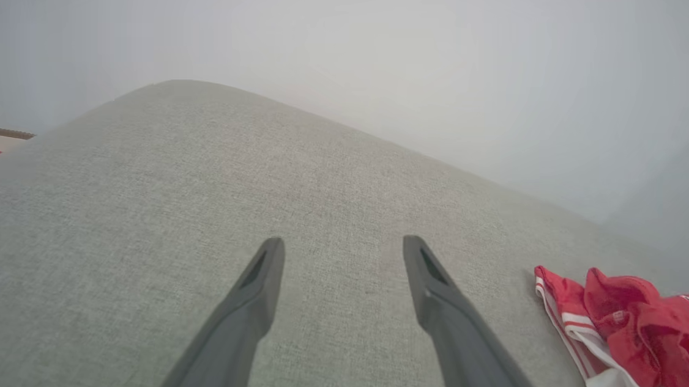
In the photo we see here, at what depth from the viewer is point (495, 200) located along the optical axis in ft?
1.216

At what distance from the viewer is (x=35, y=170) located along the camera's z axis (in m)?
0.219

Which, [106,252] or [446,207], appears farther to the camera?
[446,207]

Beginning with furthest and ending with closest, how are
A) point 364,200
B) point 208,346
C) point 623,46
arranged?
point 623,46
point 364,200
point 208,346

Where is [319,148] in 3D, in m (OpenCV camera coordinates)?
(-0.028, -0.053, 0.350)

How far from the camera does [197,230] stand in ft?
0.685

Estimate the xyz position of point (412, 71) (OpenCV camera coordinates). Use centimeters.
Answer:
(13.0, -23.3, 56.6)

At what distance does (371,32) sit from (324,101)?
155mm

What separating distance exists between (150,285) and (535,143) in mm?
709

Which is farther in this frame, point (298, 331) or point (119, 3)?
point (119, 3)

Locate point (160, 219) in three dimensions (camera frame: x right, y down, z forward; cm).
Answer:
(-12.7, 1.8, 20.8)

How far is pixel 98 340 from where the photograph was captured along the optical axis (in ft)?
0.477

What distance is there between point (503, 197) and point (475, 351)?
0.374 meters

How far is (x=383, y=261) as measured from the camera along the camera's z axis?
0.233 metres

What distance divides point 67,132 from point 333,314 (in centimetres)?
28.8

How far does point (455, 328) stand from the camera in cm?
6.8

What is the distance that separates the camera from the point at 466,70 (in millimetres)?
557

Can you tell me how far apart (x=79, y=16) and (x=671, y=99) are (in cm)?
117.6

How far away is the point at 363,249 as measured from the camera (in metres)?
0.238

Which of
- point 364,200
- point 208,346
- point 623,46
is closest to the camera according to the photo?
point 208,346

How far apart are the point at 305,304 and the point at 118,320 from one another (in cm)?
10.1

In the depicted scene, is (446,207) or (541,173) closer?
(446,207)

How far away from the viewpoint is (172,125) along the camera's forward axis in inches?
12.25
